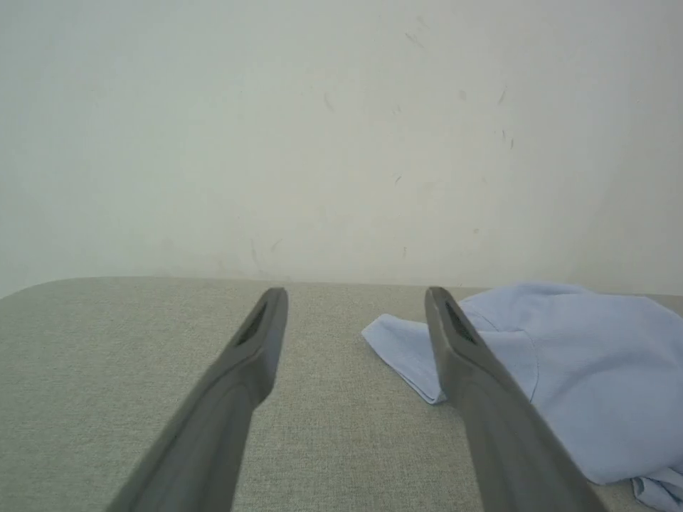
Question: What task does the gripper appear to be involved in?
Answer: It seems to be handling or folding a piece of clothing.

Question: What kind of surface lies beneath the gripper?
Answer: A grey-beige, fabric-covered surface

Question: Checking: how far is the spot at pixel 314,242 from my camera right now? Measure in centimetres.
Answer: 62.3 cm

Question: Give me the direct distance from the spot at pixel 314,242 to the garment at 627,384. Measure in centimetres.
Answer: 47.7 cm

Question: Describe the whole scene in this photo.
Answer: Two grey gripper fingers reach over a grey-beige fabric-covered surface. A crumpled light blue cloth item lies on the right side. Behind it is a plain pale wall with some scuff marks.

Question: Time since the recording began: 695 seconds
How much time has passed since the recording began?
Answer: 695 seconds have passed since the recording began.

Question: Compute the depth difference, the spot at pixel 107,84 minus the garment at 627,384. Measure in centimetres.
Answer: 27.2 cm

